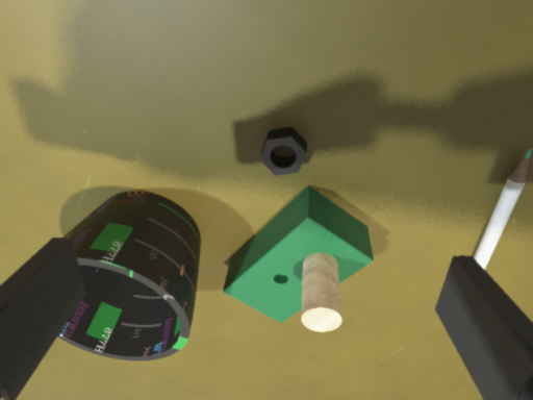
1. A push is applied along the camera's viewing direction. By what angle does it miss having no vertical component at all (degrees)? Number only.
52
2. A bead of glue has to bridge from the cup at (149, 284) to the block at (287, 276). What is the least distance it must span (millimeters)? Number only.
15
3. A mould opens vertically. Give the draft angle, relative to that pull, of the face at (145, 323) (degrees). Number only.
8
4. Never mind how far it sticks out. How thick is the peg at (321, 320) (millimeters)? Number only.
17
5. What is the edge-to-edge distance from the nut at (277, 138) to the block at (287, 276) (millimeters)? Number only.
15
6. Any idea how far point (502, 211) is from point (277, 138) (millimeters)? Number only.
117
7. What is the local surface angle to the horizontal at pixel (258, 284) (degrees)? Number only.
0
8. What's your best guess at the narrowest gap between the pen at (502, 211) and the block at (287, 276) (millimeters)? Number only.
60
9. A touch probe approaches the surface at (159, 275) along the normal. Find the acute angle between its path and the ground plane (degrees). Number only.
5
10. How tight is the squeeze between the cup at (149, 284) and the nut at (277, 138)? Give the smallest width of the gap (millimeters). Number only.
58
